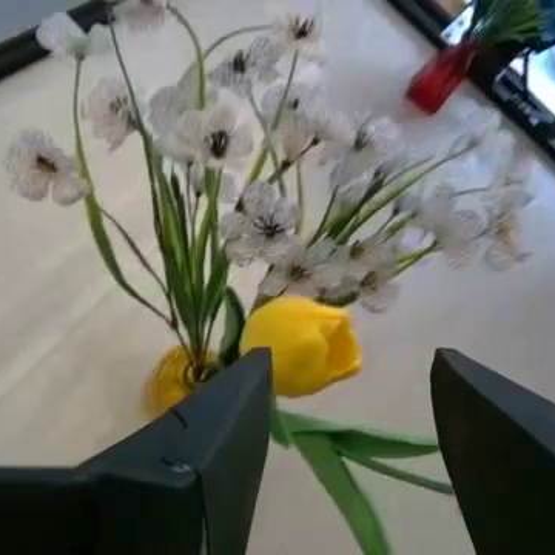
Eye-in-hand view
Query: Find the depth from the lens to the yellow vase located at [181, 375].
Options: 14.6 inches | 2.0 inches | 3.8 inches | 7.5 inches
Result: 14.6 inches
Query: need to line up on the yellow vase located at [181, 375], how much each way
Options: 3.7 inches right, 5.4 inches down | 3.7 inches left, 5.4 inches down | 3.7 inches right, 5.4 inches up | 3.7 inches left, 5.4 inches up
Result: 3.7 inches left, 5.4 inches down
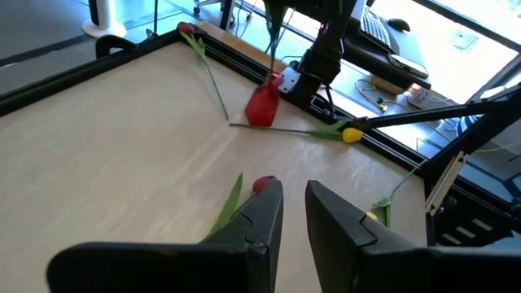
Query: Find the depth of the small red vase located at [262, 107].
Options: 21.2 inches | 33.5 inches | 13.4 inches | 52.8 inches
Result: 21.2 inches
